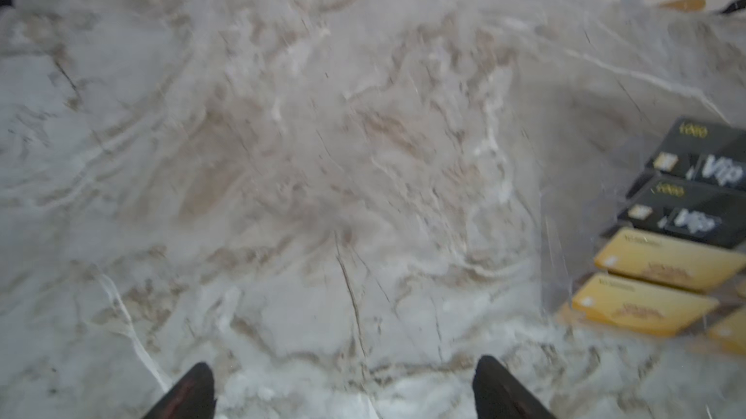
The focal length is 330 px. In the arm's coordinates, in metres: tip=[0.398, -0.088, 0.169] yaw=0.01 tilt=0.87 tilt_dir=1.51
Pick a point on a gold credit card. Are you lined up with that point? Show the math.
Gold credit card: at (690, 265)
Where the gripper would land if lowered vertically: (327, 353)
Offset right in the image: about 0.233 m
Offset up in the image: about 0.050 m
Image right, in the arm's axes = (cos(yaw), sin(yaw)) = (cos(0.01), sin(0.01)) = (1.000, 0.010)
Image up, in the arm's axes = (-sin(yaw), cos(yaw)) = (-0.010, 1.000)
Move = offset right * image right + offset up * image up = 0.233 * (1.000, 0.010) + 0.050 * (-0.010, 1.000) = (0.233, 0.052) m
New position = tip + move = (0.398, -0.088) + (0.233, 0.052) = (0.631, -0.036) m
Distance to move = sqrt(0.233^2 + 0.052^2) = 0.239 m
Lined up (within 0.02 m)? 0.239 >= 0.02, so no
